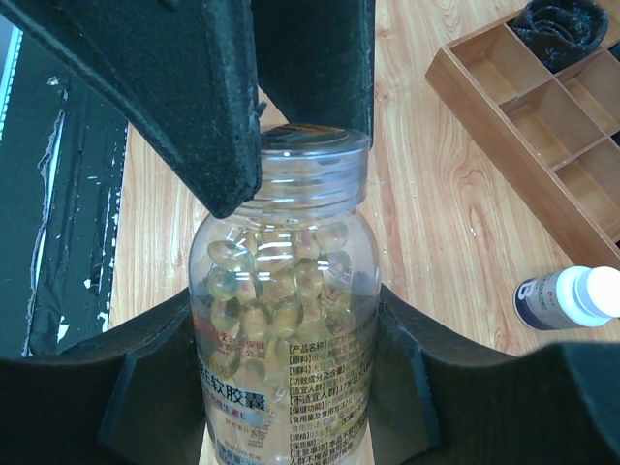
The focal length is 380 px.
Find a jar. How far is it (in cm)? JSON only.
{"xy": [285, 278], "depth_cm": 8.1}
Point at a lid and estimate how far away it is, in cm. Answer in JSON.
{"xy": [597, 286], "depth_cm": 28.9}
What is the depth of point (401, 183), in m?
0.40
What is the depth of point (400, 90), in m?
0.44
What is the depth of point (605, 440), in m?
0.03
